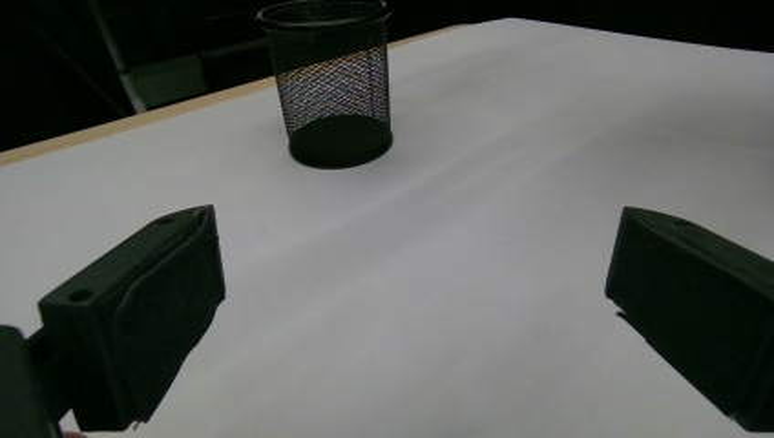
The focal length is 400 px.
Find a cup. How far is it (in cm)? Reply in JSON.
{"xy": [325, 33], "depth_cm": 24.1}
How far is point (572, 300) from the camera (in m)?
0.19
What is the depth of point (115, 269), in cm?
6.1
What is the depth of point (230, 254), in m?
0.22
